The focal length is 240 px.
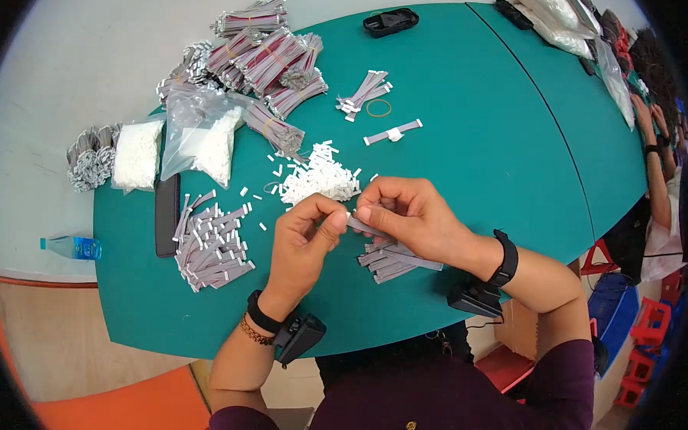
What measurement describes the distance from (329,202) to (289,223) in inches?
1.75

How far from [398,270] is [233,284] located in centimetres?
24.6

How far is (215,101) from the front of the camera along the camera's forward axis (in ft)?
1.040

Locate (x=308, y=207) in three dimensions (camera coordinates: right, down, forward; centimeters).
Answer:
(-3.5, -0.7, 23.3)

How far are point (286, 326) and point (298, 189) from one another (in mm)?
181

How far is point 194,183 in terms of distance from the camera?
1.199 feet

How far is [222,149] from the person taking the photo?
32.1 cm

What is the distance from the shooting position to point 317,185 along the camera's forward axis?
32.0 centimetres

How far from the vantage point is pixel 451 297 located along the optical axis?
23.5 centimetres

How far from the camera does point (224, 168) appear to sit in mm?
336

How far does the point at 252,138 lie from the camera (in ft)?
1.175

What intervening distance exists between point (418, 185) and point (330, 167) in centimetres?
15.0

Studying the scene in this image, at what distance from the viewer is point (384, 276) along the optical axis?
0.294 metres

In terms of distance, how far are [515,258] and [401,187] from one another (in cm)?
14.7

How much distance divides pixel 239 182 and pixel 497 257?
14.55 inches

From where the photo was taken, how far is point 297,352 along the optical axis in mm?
239

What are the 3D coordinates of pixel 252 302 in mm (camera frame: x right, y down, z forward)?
(-107, 104, 251)

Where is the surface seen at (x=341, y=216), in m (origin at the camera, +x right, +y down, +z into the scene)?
(-0.003, 0.002, 0.232)

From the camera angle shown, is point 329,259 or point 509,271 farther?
point 329,259
